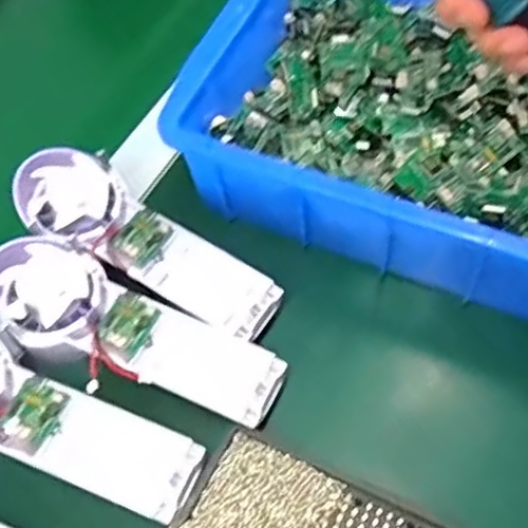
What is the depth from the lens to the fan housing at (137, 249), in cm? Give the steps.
Opposite edges: (16, 169), (279, 308)
Actual size parallel to the image plane ≈ 18.6 cm
Size in pixels = √((279 - 16)² + (308 - 169)²) = 297 px
Focal length ≈ 670 px
Distance = focal length × actual size / size in pixels = 670 × 18.6 / 297 = 42.0 cm
